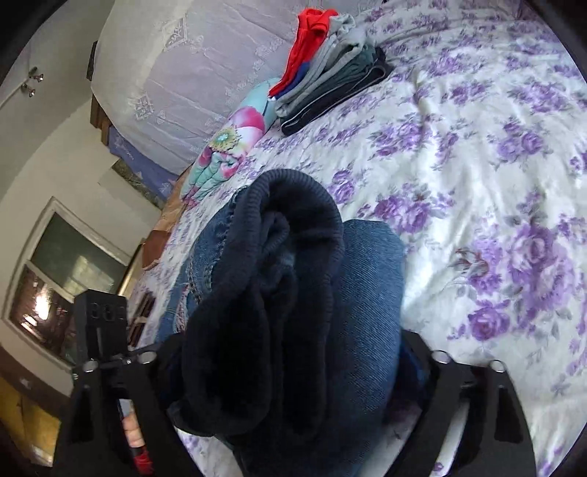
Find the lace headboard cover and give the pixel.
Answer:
[191,66]

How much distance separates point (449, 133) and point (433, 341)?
15.3 centimetres

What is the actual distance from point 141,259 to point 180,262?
4.577 ft

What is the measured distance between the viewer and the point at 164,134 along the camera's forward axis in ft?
3.036

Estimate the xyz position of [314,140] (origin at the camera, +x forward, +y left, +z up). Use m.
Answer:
(0.310, -0.029, 0.164)

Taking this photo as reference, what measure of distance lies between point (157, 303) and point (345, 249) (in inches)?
19.98

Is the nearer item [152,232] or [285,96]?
[285,96]

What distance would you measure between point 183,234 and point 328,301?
0.635 m

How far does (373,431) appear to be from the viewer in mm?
62

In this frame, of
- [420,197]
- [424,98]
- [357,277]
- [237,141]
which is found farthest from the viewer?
[237,141]

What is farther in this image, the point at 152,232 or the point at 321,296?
the point at 152,232

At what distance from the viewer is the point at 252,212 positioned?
0.075m

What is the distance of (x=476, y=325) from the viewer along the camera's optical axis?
69 mm

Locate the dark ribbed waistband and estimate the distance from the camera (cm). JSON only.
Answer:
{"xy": [278, 278], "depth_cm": 8.2}

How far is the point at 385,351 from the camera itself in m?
0.073

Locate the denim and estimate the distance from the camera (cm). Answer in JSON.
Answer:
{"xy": [371, 300], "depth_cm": 8.1}

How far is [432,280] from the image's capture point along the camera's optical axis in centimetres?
9.5

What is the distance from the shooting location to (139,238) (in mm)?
1545

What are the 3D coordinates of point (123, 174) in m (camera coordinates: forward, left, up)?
(1.444, 1.464, 0.647)

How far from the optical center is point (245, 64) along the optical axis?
608 mm
